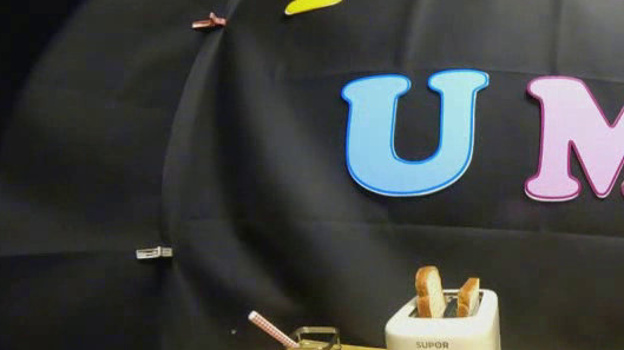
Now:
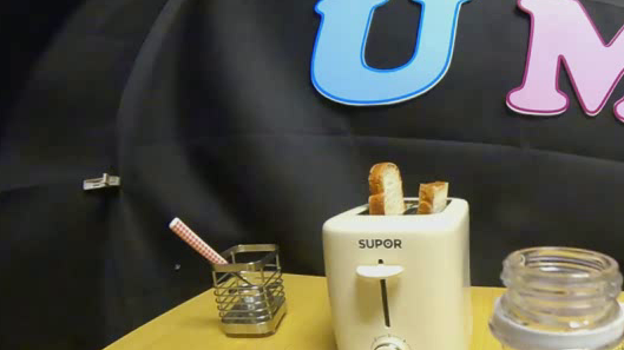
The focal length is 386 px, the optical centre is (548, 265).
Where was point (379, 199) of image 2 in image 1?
[425, 301]
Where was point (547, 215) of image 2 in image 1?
[568, 291]
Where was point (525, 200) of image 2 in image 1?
[547, 279]
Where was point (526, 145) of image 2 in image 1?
[545, 229]
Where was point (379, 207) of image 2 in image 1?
[425, 308]
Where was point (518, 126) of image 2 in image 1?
[537, 212]
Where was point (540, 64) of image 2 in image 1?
[553, 151]
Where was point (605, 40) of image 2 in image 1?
[610, 121]
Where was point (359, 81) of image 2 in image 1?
[392, 173]
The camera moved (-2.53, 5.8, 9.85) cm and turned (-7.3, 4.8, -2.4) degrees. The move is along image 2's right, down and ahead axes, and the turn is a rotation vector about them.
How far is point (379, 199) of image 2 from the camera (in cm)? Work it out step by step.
Match in image 1: (425, 301)
Lens distortion: too large to triangulate
Depth by eye ≈ 35.0 cm
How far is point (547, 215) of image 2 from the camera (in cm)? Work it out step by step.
Match in image 1: (568, 291)
Lens distortion: too large to triangulate
Depth by eye ≈ 68.5 cm
